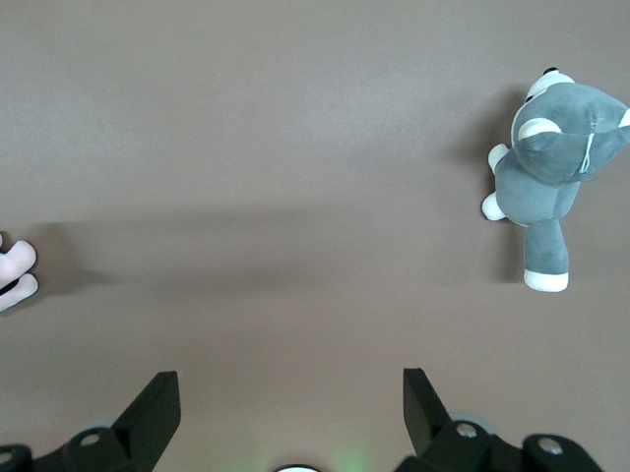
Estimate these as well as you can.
Can you tell how much farther the camera is from the point at x=221, y=109 than from the husky at x=551, y=162 (inches)?
5.1 inches
Work out how far the point at x=96, y=197 is from the camera's viewpoint. Measure in inches.
23.2 inches
Tell me the distance from the viewpoint to the point at x=474, y=45. Measure in inches.
21.0 inches
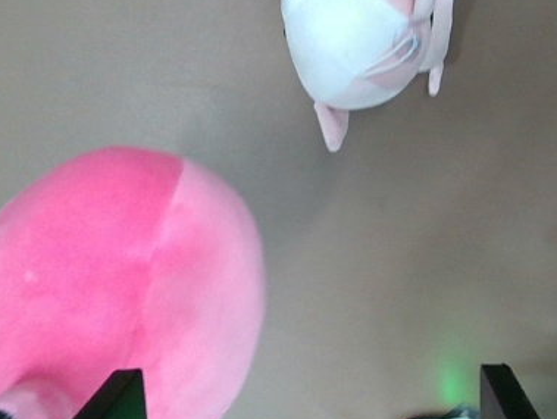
Work out how far the point at x=356, y=218 is from the camera's viewpoint. Measure in inches.
26.8 inches
Tell me the distance from the viewpoint to the small pale pink-and-white plush at x=356, y=36. Measure in inches.
14.7 inches
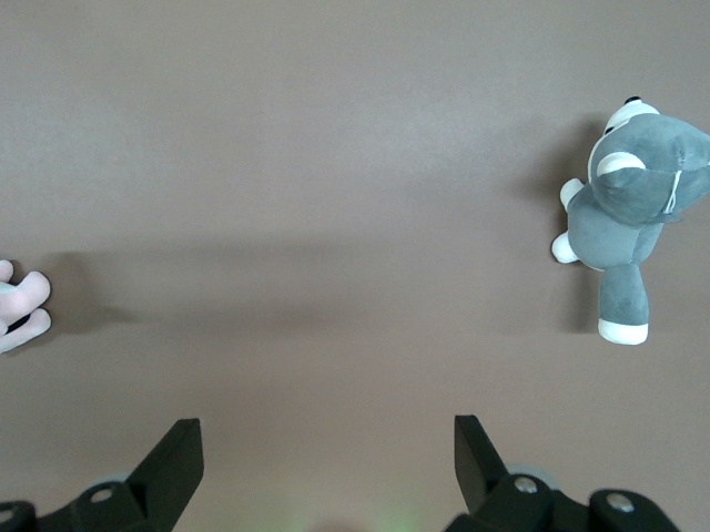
Work out how far the husky at x=632, y=204 is from the camera's viewpoint. Measure in inches.
17.4 inches
Tell me the distance from the viewpoint to the point at x=565, y=359. Measure in inches.
24.3 inches
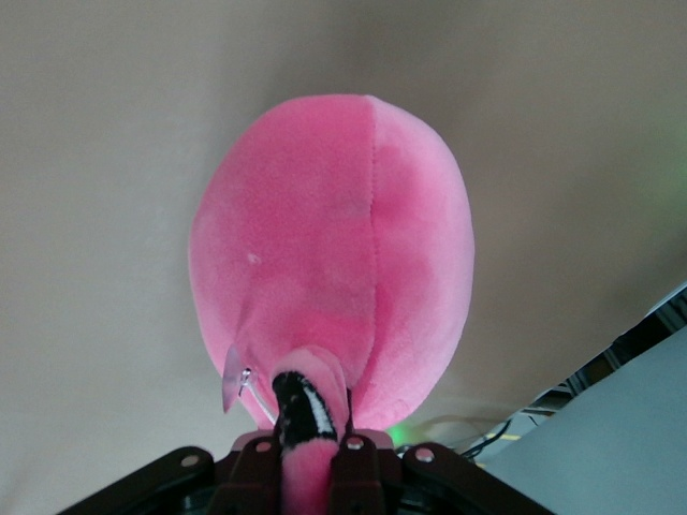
Work out how far the toy at x=338, y=259 is from the camera's viewpoint. Measure in inches.
6.2 inches
Tell me the distance from the viewpoint to the point at x=309, y=469. Measure in inches.
4.8 inches
